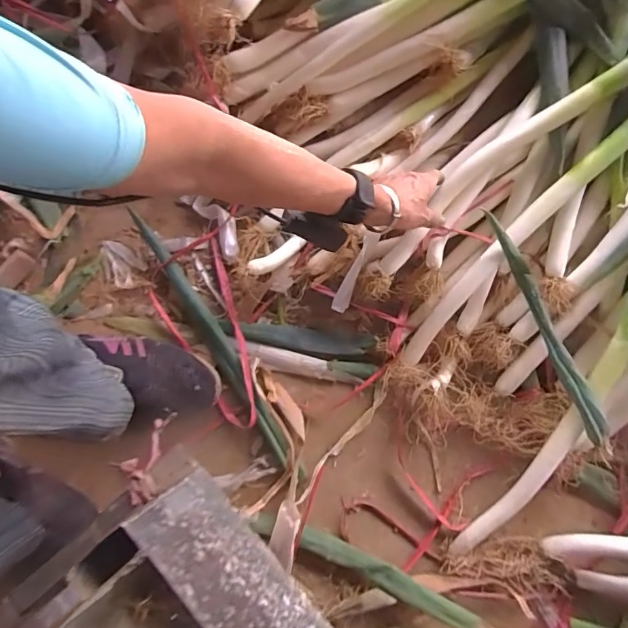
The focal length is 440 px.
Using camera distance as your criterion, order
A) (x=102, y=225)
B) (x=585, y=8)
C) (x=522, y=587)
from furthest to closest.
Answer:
1. (x=102, y=225)
2. (x=522, y=587)
3. (x=585, y=8)

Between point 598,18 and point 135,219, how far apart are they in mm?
676

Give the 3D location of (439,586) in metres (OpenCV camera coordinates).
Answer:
(0.158, 0.337, 0.571)

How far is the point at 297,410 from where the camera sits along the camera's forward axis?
0.61 meters

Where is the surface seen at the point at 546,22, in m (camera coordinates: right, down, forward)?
(0.298, -0.374, 0.516)

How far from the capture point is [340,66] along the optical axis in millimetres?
563

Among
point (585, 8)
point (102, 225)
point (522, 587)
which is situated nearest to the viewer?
point (585, 8)

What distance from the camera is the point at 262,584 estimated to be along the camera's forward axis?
1.211 ft

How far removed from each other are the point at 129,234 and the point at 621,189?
0.68 meters

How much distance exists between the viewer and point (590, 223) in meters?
0.55

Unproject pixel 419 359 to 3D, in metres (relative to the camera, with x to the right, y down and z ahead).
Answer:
(0.143, 0.059, 0.591)

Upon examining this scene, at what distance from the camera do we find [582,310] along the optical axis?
1.761 ft

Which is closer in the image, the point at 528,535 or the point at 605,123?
the point at 605,123

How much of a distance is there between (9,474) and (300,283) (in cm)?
42.9

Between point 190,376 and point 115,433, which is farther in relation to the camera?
point 190,376

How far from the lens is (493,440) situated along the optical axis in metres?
0.59

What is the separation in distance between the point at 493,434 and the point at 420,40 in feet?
1.72

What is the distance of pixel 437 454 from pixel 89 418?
0.43m

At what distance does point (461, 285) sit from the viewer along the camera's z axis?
1.846ft

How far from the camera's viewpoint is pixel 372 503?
0.60 meters

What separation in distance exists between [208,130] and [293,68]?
13.59 inches

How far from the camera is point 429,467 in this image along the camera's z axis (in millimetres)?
604
